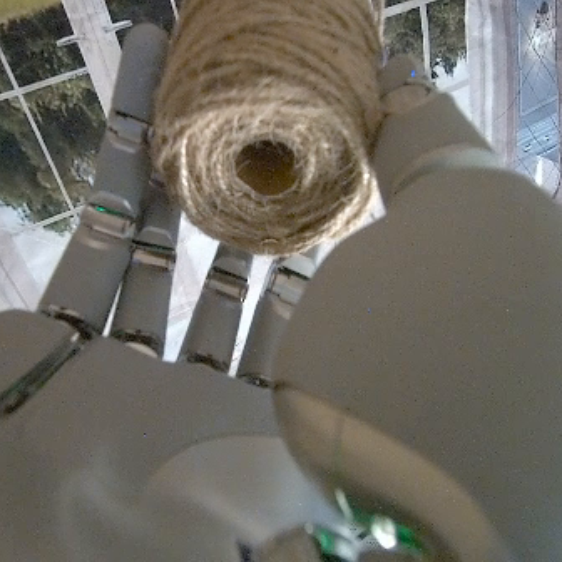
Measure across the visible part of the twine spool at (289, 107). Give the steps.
Actual span ~ 5.4 cm
Edge pixels: (156, 107), (378, 107)
Span in pixels = 378 - 156 = 222 px
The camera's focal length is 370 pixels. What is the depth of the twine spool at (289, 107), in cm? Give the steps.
Depth = focal length * actual span / span in pixels = 370 * 5.4 / 222 = 9.0 cm
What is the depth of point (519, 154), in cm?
67.5
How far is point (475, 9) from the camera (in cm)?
56.4
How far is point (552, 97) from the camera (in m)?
0.674
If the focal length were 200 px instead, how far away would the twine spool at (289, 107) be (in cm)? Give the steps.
Depth = focal length * actual span / span in pixels = 200 * 5.4 / 222 = 4.9 cm
